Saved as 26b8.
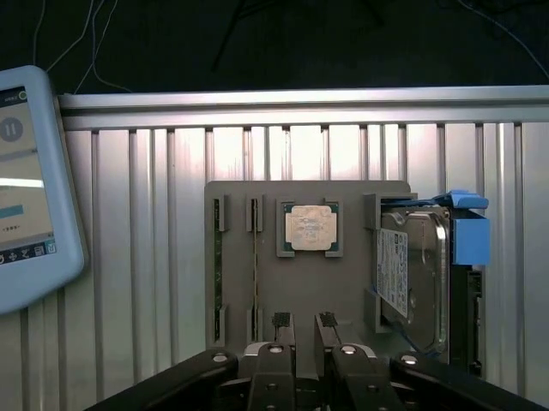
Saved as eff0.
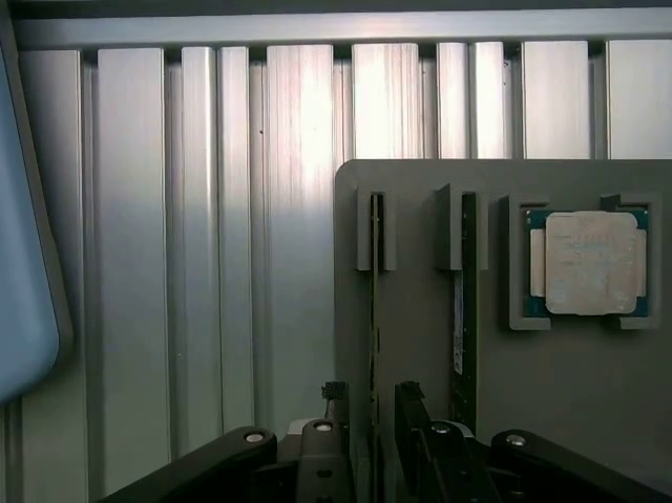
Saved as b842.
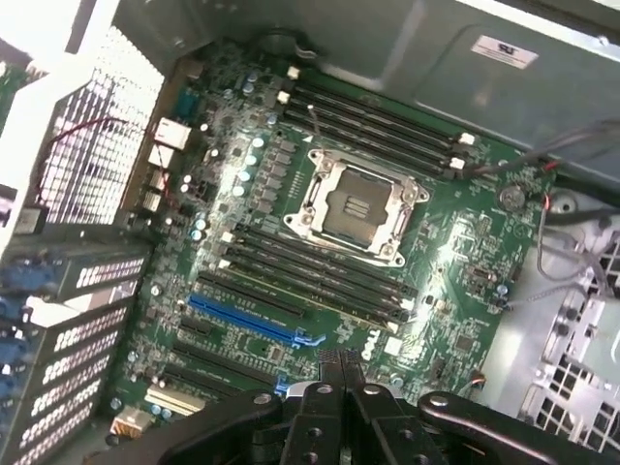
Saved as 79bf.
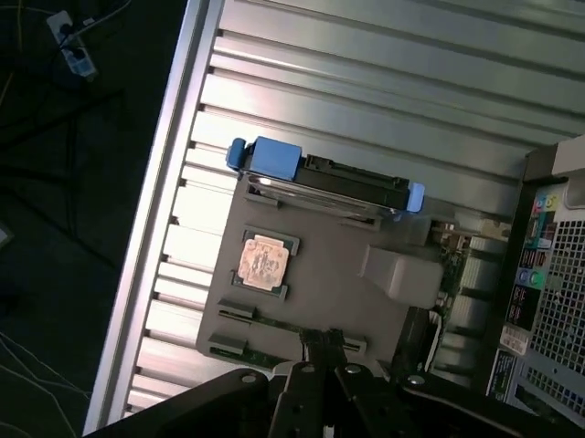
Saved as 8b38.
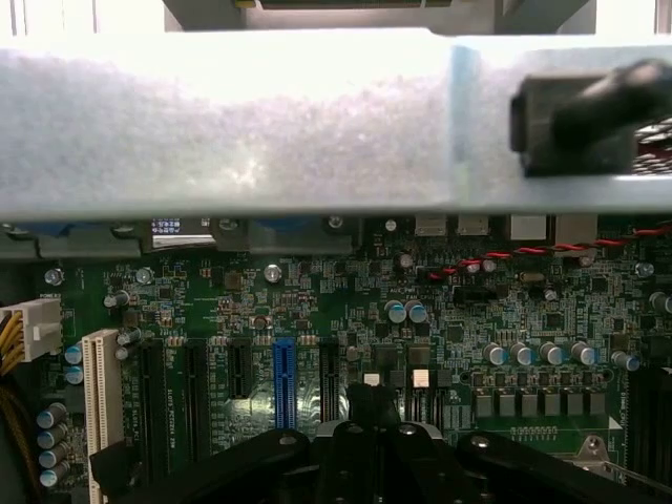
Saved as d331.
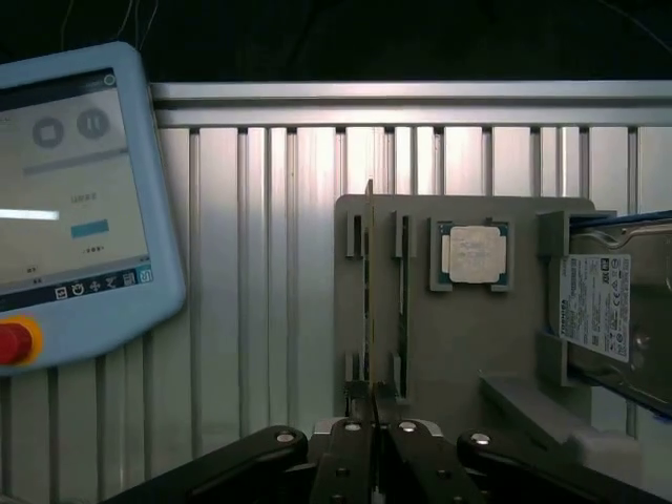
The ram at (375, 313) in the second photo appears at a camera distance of 0.158 m.
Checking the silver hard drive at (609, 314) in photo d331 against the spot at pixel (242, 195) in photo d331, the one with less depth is the silver hard drive at (609, 314) in photo d331.
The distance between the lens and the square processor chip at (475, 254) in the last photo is 0.312 m.
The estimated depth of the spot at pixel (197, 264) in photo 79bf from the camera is 0.365 m.
